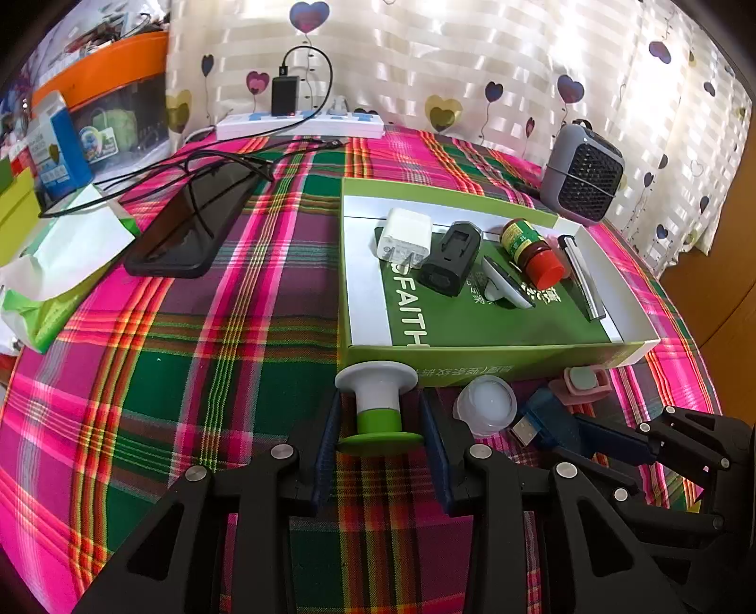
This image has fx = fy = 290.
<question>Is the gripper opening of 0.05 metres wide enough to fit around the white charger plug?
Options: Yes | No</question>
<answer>Yes</answer>
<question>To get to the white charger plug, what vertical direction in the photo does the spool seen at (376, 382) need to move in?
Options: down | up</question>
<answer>up</answer>
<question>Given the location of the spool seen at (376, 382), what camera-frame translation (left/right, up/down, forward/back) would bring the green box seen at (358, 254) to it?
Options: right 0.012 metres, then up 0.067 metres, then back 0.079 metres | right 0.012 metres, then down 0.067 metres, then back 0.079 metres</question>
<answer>right 0.012 metres, then down 0.067 metres, then back 0.079 metres</answer>
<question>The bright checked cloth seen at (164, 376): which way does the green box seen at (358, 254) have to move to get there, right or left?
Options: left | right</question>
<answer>left</answer>
